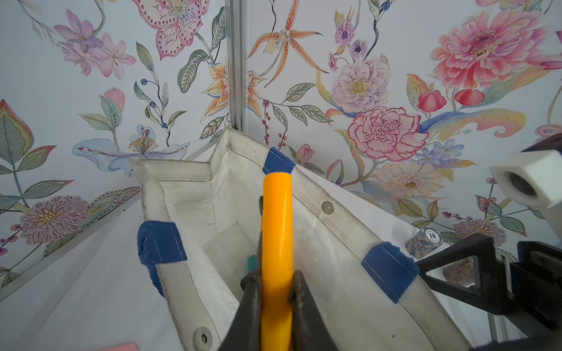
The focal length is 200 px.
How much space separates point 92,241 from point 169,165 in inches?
12.22

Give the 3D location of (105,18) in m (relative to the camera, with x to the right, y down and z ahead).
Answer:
(-0.265, -0.220, 0.302)

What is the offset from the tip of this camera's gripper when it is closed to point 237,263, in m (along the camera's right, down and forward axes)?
(-0.078, 0.111, 0.275)

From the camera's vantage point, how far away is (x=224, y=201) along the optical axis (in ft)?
0.99

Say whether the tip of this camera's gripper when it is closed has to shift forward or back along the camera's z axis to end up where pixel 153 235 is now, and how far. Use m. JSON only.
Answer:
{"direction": "forward", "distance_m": 0.065}

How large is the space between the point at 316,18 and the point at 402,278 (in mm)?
448

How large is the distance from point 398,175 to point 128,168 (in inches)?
24.96

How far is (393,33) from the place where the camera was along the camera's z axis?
35.4cm

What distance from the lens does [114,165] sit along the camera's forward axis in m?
0.41

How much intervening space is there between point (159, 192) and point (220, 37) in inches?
17.31

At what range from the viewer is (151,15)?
348mm

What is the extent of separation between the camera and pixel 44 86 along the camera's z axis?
0.916 ft

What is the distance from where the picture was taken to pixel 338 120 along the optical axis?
49.6 centimetres

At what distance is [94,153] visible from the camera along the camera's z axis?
36.9 centimetres

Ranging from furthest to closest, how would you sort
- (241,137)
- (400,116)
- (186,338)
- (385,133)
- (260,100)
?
(260,100) > (385,133) > (400,116) > (241,137) > (186,338)

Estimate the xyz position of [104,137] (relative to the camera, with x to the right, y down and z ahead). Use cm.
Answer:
(-32.9, -6.0, 37.1)

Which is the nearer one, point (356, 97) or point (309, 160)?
point (356, 97)

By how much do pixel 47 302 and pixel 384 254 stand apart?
1.564 ft

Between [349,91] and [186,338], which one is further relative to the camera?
[349,91]

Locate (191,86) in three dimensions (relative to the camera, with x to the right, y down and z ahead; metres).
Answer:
(-0.213, -0.195, 0.482)

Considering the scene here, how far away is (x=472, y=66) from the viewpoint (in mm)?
325

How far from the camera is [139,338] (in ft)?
0.94

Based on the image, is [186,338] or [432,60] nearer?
[186,338]

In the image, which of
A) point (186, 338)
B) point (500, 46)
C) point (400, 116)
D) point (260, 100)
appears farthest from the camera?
point (260, 100)

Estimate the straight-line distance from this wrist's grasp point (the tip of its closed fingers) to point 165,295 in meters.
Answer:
0.10

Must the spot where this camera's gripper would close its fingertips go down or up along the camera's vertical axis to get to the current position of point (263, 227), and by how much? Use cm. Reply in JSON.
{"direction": "up", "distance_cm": 2.7}

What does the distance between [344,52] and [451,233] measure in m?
0.49
